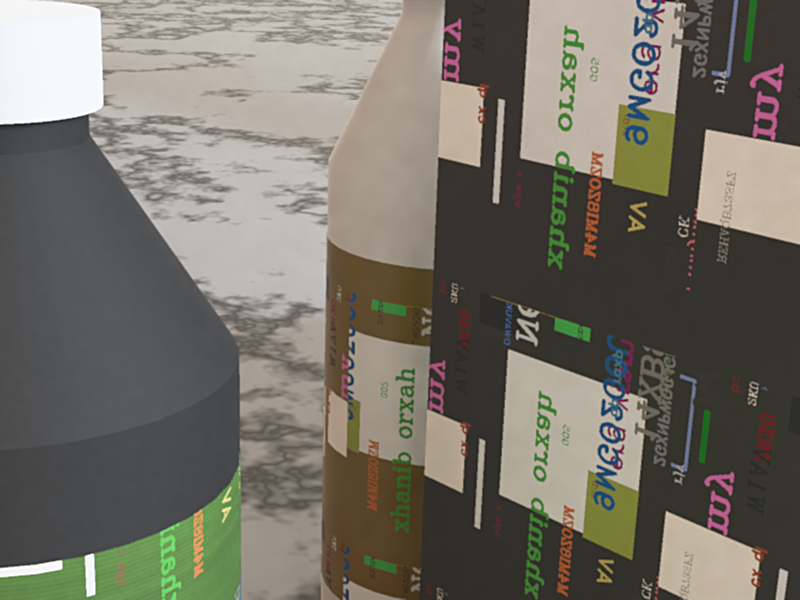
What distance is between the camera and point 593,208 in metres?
0.235

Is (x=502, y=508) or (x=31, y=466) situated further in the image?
(x=502, y=508)

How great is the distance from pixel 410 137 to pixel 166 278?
110mm

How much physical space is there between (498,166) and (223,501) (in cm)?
8.8

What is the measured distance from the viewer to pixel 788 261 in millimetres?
209

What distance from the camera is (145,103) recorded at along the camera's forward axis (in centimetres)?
108.0

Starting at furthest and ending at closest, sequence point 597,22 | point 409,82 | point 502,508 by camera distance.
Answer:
point 409,82
point 502,508
point 597,22

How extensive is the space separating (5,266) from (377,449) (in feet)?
0.486

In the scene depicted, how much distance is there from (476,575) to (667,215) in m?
0.093

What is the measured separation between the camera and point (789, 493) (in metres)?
0.217

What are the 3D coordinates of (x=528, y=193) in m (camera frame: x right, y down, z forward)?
(0.024, -0.020, 0.246)

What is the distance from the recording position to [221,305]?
593 mm

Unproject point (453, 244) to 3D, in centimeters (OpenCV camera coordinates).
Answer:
(1.1, -1.1, 26.2)

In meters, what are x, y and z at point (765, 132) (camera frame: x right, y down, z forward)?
(0.057, -0.026, 0.208)

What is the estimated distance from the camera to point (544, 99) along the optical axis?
23.9 cm

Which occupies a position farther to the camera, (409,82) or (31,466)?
(409,82)

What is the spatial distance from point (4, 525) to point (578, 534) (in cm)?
11.9

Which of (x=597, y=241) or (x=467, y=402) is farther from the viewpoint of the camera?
(x=467, y=402)

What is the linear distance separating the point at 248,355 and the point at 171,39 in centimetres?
100.9

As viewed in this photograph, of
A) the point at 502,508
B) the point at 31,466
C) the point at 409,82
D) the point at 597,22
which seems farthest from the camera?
the point at 409,82

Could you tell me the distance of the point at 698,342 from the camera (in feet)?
0.736

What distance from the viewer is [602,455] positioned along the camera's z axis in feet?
0.802

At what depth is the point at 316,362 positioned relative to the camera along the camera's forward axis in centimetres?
52.9
